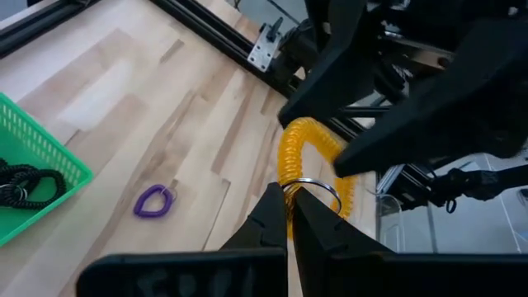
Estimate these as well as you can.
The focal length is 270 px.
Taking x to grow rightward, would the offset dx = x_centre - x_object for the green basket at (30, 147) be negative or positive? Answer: Positive
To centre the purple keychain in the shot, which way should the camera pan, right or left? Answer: Left
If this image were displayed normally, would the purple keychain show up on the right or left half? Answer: Left
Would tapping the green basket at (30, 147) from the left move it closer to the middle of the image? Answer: Yes
